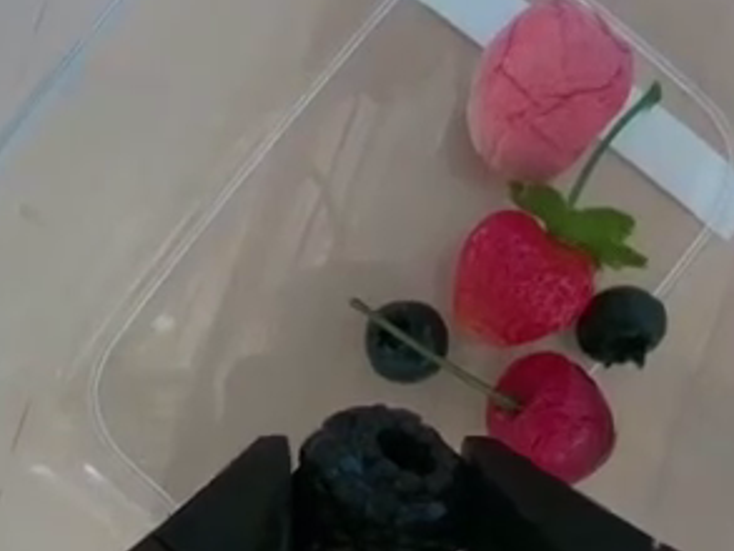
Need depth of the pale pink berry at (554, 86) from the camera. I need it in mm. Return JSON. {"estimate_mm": 135}
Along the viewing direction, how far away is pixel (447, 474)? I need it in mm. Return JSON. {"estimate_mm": 98}
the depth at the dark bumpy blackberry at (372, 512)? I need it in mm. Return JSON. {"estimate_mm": 94}
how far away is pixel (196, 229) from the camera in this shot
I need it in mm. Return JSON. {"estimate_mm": 158}
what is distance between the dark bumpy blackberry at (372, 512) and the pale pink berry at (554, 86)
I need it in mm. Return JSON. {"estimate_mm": 77}
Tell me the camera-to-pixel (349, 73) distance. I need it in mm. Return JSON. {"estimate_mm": 162}
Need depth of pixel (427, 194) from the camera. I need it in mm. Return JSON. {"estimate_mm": 161}
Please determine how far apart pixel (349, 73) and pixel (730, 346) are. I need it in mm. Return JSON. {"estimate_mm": 92}
